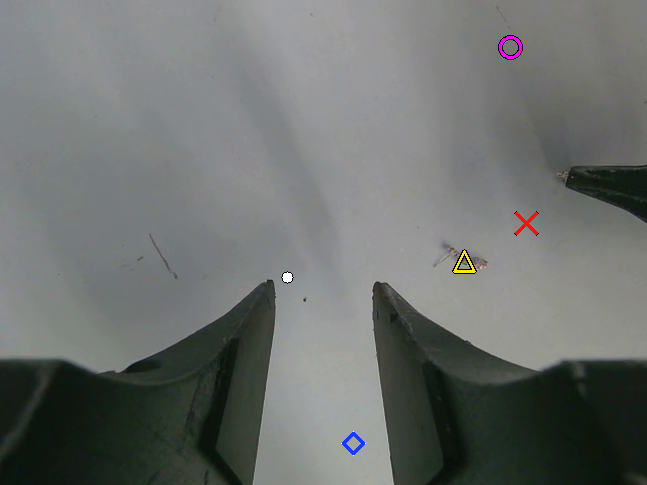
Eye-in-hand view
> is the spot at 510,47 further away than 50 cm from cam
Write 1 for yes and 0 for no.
0
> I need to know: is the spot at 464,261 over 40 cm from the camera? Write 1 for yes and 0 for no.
0
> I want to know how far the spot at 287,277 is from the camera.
roughly 20.5 cm
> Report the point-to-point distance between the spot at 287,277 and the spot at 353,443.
roughly 10.6 cm
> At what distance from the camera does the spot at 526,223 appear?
roughly 21.3 cm
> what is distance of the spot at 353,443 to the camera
roughly 22.7 cm
